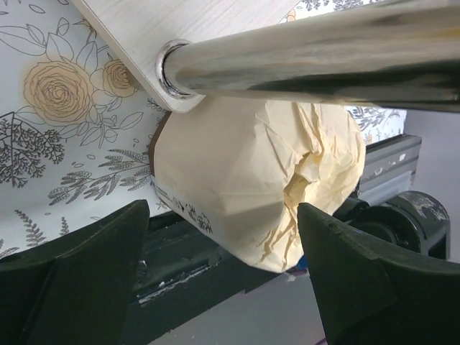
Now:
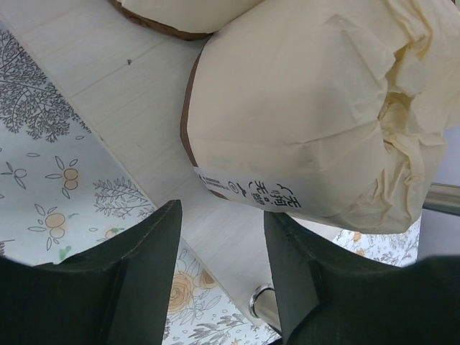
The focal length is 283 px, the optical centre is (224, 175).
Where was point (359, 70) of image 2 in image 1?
moved
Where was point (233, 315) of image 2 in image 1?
hidden
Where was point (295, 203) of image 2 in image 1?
moved
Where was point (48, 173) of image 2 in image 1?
out of view
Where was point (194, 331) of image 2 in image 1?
[107, 159]
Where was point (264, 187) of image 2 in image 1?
moved
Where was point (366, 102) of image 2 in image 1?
moved
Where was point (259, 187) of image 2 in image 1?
moved
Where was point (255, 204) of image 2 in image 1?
moved
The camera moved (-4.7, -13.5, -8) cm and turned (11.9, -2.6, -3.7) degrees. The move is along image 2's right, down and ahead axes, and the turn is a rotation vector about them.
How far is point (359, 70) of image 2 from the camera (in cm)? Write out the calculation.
Match in image 1: it moved, so can't triangulate
Estimated depth: about 8.9 cm
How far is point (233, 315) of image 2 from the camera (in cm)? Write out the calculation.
Match in image 1: hidden, so can't triangulate
Estimated depth: about 31.4 cm
